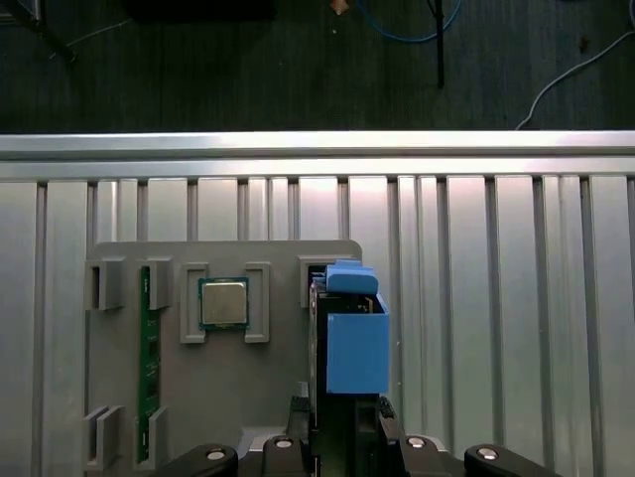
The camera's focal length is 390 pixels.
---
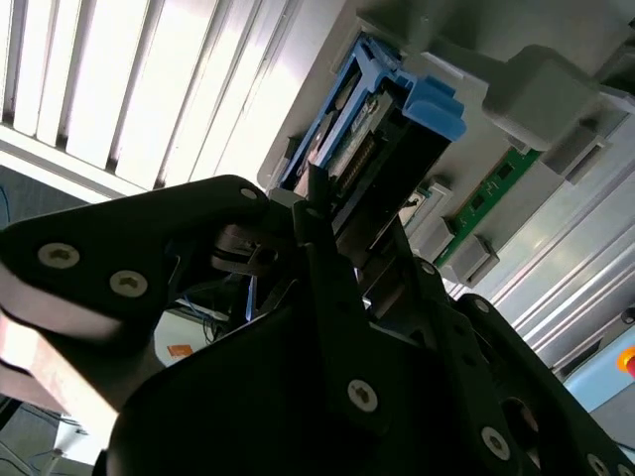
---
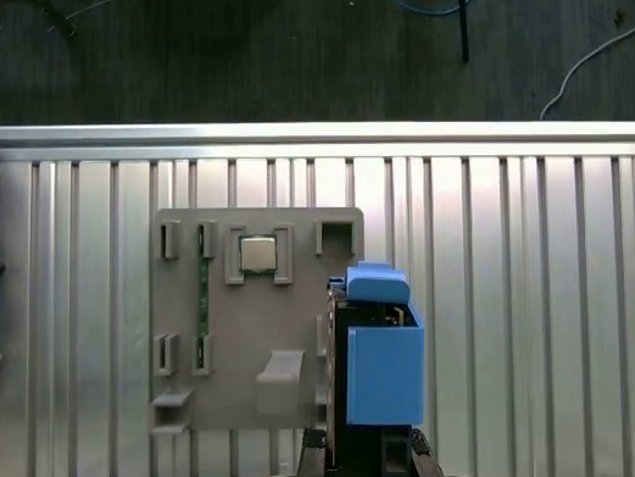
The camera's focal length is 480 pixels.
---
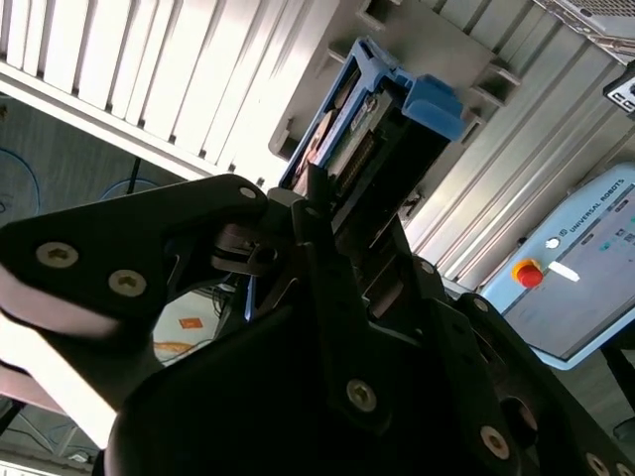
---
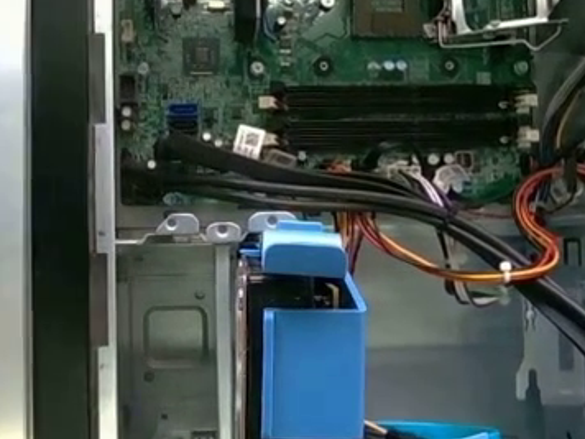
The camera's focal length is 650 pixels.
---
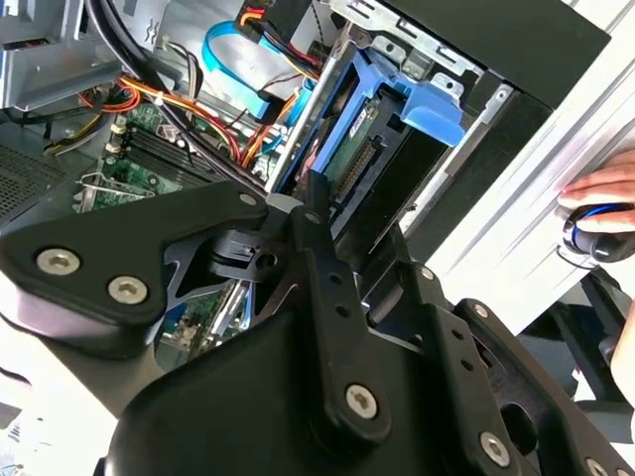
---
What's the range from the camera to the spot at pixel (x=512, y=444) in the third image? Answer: about 47.4 cm
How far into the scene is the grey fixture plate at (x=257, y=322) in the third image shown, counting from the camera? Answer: about 47.5 cm
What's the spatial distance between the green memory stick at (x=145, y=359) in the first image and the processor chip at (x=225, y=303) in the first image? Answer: about 6.6 cm
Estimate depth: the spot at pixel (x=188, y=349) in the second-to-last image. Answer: about 37.9 cm
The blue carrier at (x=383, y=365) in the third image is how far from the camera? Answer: about 12.3 cm
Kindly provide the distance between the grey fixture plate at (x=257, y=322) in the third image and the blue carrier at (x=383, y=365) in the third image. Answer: about 36.3 cm
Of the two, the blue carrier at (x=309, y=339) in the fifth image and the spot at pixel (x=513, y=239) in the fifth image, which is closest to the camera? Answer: the blue carrier at (x=309, y=339) in the fifth image
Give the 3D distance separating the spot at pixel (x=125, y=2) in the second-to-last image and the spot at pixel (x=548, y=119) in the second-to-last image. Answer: about 25.5 cm
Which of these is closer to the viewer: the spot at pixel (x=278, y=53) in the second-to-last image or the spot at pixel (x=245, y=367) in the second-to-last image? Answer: the spot at pixel (x=245, y=367) in the second-to-last image
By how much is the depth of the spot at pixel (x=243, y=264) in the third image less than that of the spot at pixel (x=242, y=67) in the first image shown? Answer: 67.6 cm
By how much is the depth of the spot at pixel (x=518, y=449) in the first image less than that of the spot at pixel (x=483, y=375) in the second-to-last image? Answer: 9.7 cm
